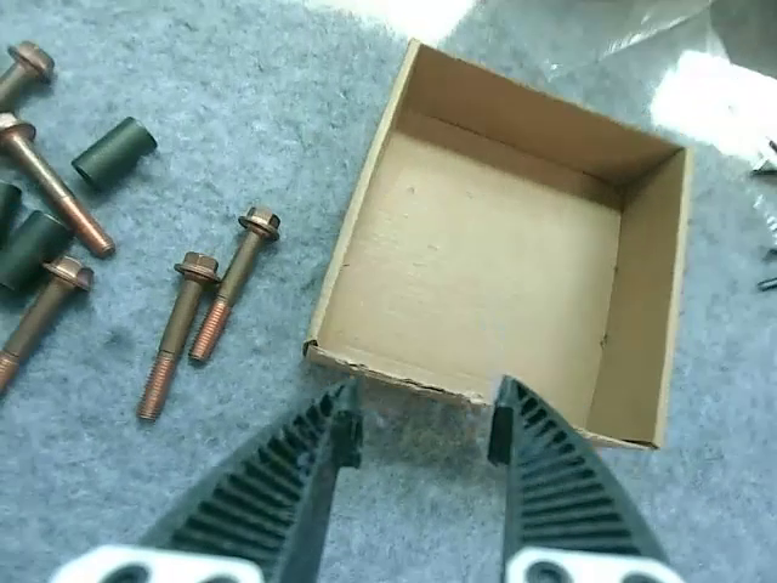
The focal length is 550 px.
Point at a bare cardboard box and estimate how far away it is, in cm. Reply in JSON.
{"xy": [510, 267], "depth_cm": 28.4}
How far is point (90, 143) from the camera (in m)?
0.255
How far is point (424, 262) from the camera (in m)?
0.275
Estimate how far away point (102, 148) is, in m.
0.242
